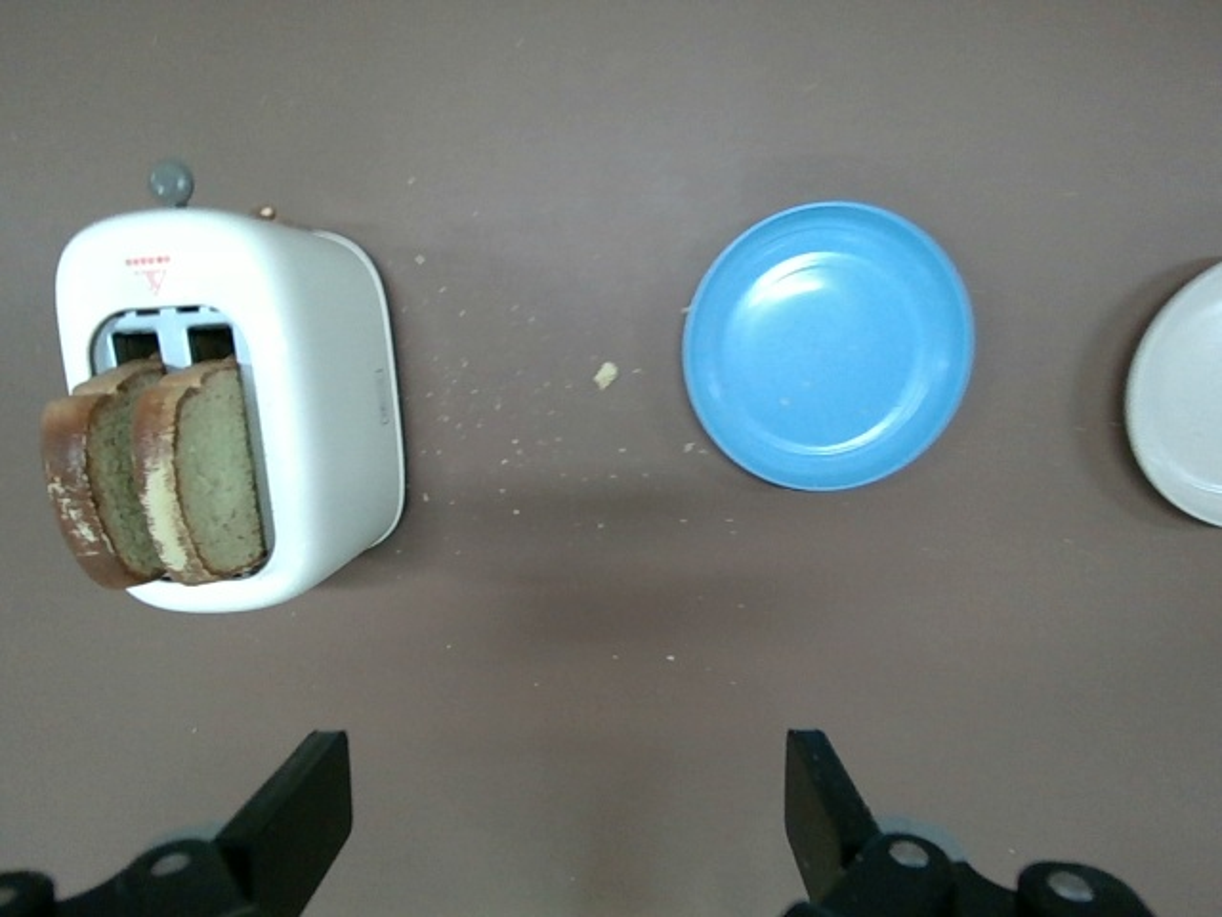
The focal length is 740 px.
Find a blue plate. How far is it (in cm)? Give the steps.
Position in the image: (829, 323)
Edges: (684, 346), (972, 346)
Size in pixels = 972 − 684 = 288 px
Actual size ≈ 20.0 cm
Depth = focal length × actual size ÷ size in pixels = 740 × 20.0 ÷ 288 = 51.4 cm
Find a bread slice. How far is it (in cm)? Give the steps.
Position in the image: (86, 425)
Edges: (101, 583), (103, 373)
Size in pixels = √((103 − 101)² + (583 − 373)²) = 210 px
Actual size ≈ 10.2 cm
Depth = focal length × actual size ÷ size in pixels = 740 × 10.2 ÷ 210 = 35.9 cm
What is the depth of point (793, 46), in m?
0.502
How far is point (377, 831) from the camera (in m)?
0.625
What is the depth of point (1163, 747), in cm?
58.3
